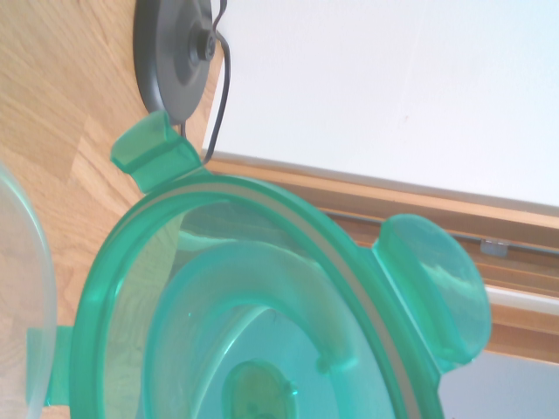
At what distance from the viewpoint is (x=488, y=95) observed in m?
0.637

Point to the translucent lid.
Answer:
(262, 296)

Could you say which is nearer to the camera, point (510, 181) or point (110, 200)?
point (110, 200)

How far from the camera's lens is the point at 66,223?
36.0 centimetres

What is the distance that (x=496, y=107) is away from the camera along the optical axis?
25.56 inches

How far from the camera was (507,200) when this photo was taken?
761 millimetres

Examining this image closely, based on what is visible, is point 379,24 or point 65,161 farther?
point 379,24

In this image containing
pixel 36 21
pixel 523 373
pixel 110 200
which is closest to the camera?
pixel 36 21

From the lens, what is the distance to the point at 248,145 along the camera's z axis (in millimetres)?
772

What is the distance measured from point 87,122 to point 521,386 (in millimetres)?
1965

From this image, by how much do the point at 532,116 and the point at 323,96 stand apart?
0.834 ft

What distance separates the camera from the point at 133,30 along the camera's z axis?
0.408 metres

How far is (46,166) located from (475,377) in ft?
6.321

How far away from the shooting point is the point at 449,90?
64.1cm

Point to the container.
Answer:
(27,289)

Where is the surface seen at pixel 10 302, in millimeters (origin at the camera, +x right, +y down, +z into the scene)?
(-157, 57, 310)

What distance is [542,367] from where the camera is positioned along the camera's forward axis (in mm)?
1916

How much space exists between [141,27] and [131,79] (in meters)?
0.041

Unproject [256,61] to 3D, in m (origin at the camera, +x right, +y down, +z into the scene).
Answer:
(-0.030, -0.179, 0.664)
